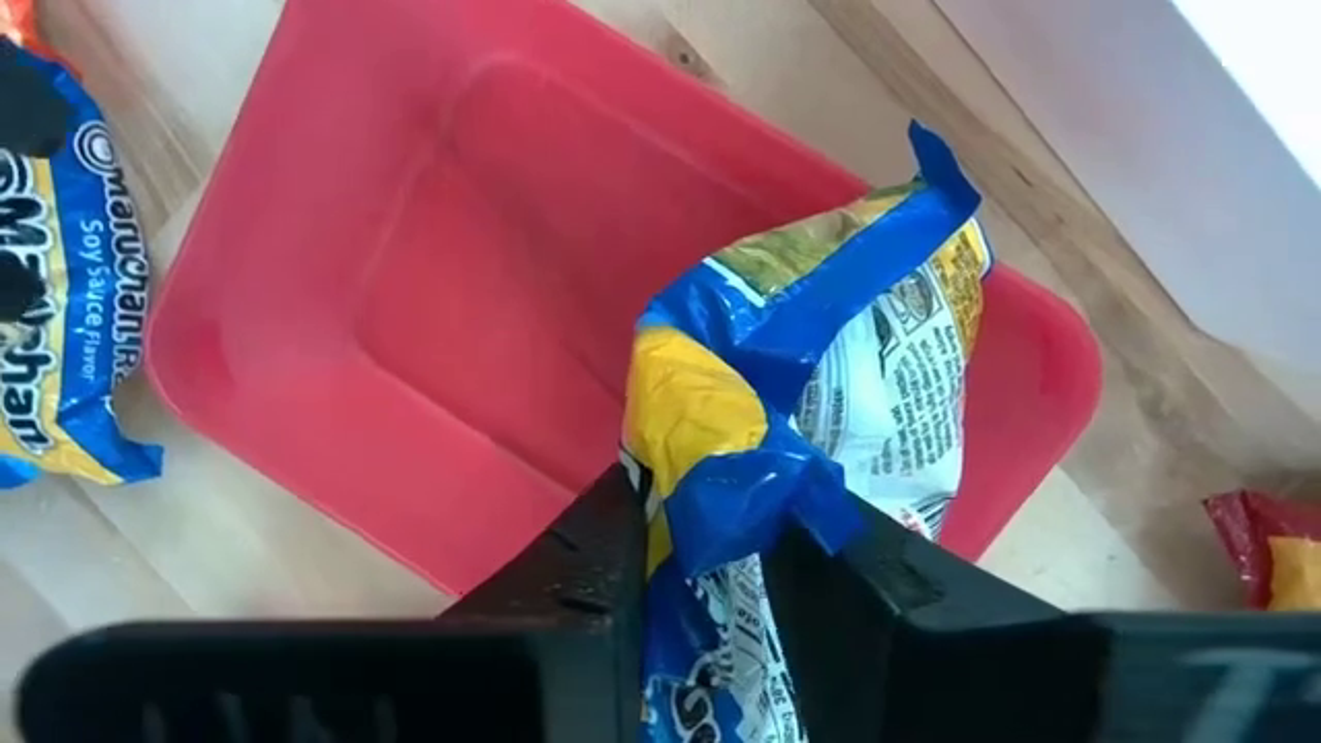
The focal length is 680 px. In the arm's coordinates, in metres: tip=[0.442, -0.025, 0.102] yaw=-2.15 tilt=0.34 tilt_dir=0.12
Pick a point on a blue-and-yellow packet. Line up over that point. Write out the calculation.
Blue-and-yellow packet: at (71, 230)
Spot straight below the gripper: (724, 486)
Error right in the picture ≈ -0.201 m
Error up in the picture ≈ 0.050 m
Picture right, in the arm's axes = (cos(yaw), sin(yaw)) = (cos(-2.15), sin(-2.15)) = (-0.547, -0.837)
Picture up, in the arm's axes = (-sin(yaw), cos(yaw)) = (0.837, -0.547)
Move = error right * picture right + error up * picture up = -0.201 * (-0.547, -0.837) + 0.050 * (0.837, -0.547) = (0.152, 0.141) m
New position = tip + move = (0.442, -0.025) + (0.152, 0.141) = (0.594, 0.116) m
Distance to move = sqrt(0.152^2 + 0.141^2) = 0.207 m
Lined up already (within 0.02 m)? 0.207 >= 0.02, so no
